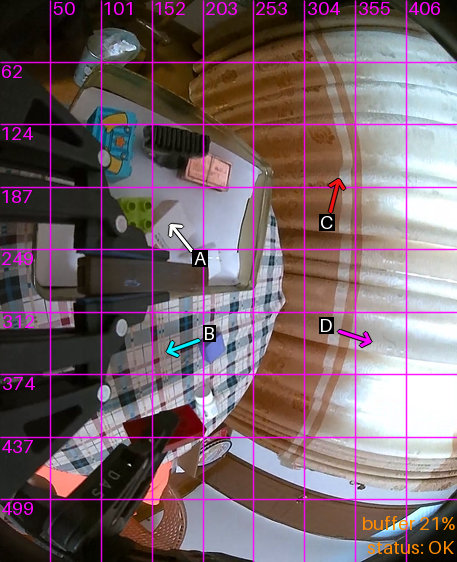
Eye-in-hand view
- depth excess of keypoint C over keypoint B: 198mm
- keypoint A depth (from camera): 208mm
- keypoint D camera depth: 445mm
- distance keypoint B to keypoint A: 168mm
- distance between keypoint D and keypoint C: 438mm
